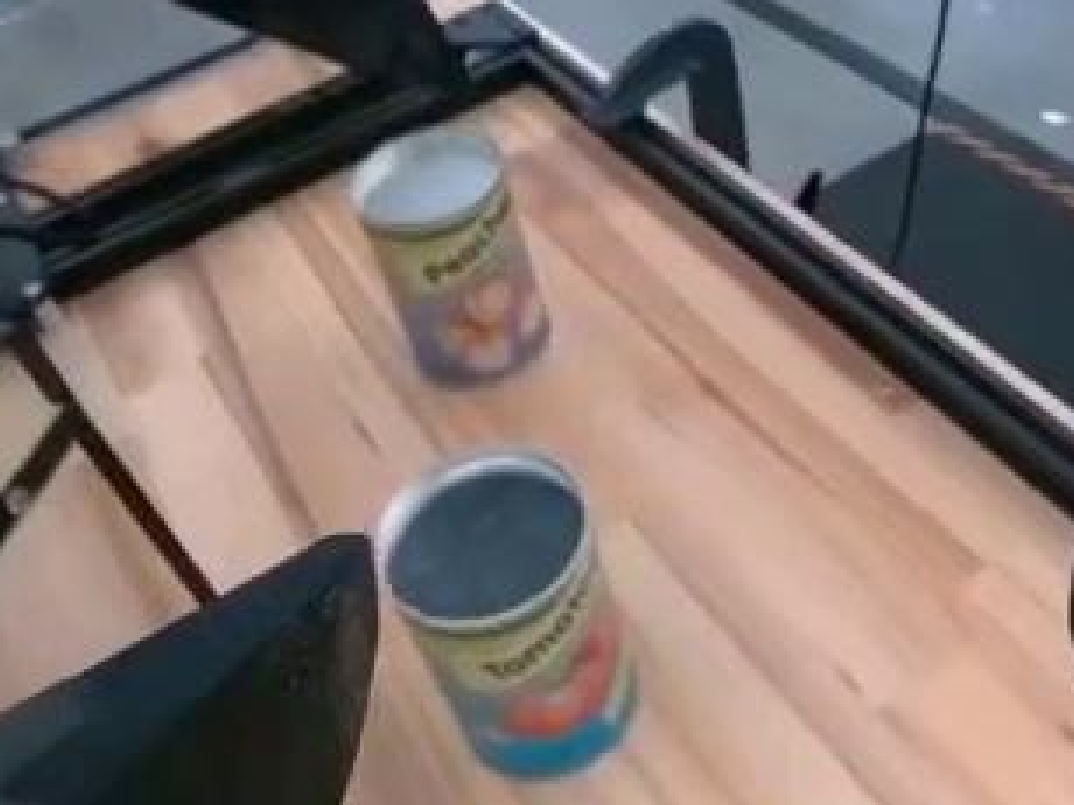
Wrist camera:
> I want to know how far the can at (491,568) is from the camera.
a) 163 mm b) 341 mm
b)
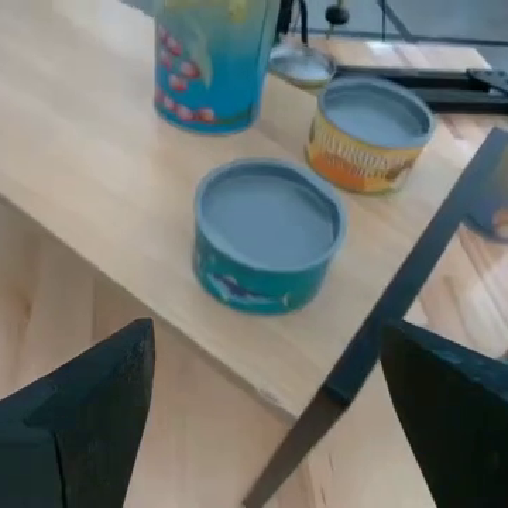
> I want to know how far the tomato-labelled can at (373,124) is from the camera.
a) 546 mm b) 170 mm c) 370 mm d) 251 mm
d)
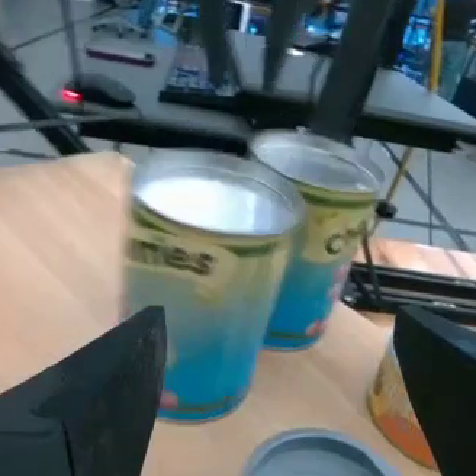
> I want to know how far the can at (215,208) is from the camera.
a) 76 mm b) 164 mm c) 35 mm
b)
